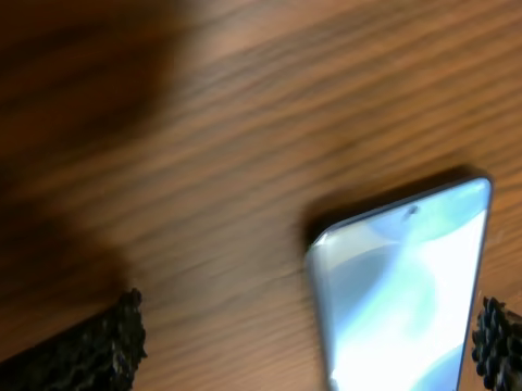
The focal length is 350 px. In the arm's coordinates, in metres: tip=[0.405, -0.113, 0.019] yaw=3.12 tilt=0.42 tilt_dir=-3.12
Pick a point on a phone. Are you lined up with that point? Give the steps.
Phone: at (394, 259)
Going straight down, the gripper lands at: (274, 258)
Offset right in the image: about 0.044 m
Offset up in the image: about -0.006 m
Image right, in the arm's axes = (cos(yaw), sin(yaw)) = (cos(3.12), sin(3.12)) = (-1.000, 0.022)
Image up, in the arm's axes = (-sin(yaw), cos(yaw)) = (-0.022, -1.000)
Move = offset right * image right + offset up * image up = 0.044 * (-1.000, 0.022) + (-0.006) * (-0.022, -1.000) = (-0.044, 0.007) m
Target = tip + move = (0.405, -0.113) + (-0.044, 0.007) = (0.361, -0.106) m
Length of the move = sqrt((-0.044)^2 + 0.007^2) = 0.045 m
Lined up (within 0.02 m)? 0.045 >= 0.02, so no
